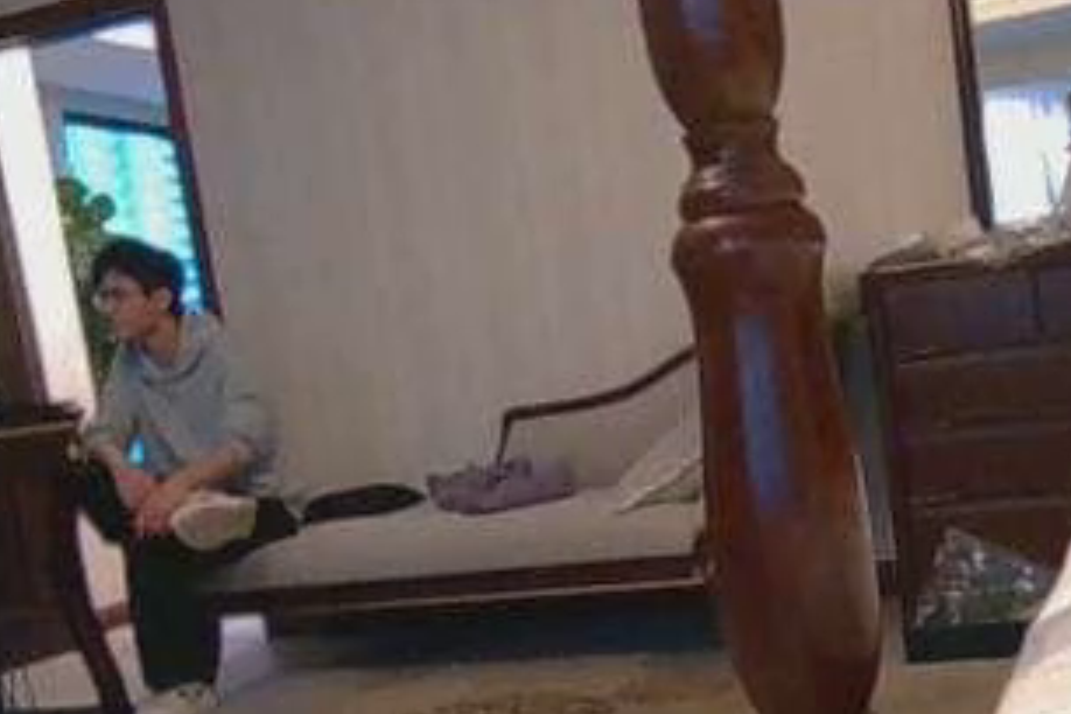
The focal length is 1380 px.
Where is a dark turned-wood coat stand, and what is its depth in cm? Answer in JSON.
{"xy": [792, 554], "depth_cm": 78.7}
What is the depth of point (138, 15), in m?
4.062
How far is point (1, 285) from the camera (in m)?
4.342
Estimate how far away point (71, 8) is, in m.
4.128
